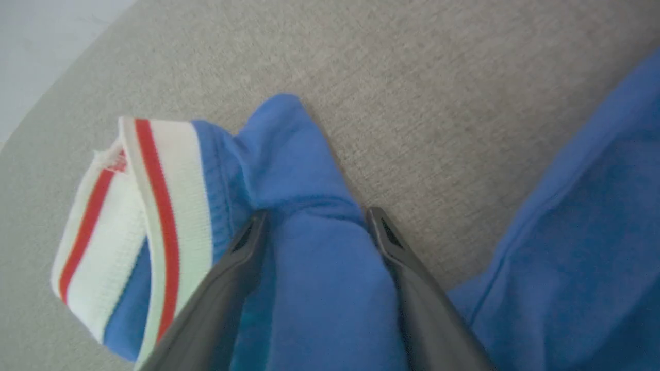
Is the spot at pixel (x=155, y=44) nearer to the point the photo was taken from than the blue garment @ (x=289, y=154)? True or false? false
Give me the depth of the spot at pixel (x=260, y=173). 9.9 cm
Work out how far the spot at pixel (x=364, y=158) is from the camera's viewpoint. 10.0 cm
In this picture, how far from the camera is the spot at pixel (x=53, y=167)? 17.7 cm
what is distance of the spot at pixel (x=196, y=52) to the camera 15.0 cm
